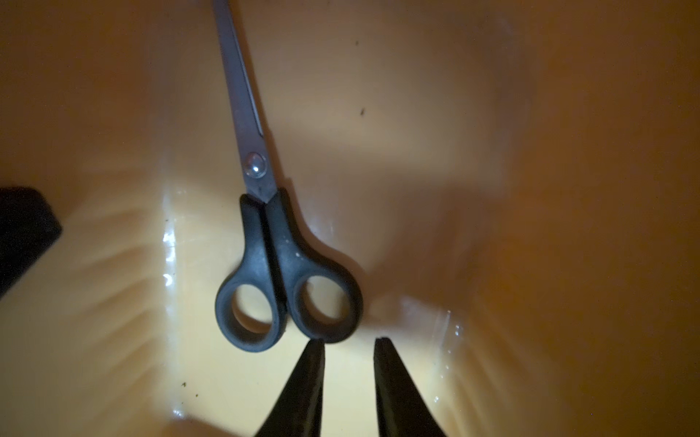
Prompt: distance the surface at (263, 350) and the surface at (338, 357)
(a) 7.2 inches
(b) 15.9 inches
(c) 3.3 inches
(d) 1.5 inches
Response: d

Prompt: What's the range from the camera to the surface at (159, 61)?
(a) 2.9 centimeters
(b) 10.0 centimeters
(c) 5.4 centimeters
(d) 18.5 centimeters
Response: b

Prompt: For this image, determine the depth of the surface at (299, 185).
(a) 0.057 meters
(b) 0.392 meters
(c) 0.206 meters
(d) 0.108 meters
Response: d

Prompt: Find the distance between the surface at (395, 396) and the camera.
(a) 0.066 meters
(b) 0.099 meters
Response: a

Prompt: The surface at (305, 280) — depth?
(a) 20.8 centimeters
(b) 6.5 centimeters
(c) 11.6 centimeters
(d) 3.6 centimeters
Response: c

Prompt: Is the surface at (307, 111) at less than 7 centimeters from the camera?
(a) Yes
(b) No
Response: b

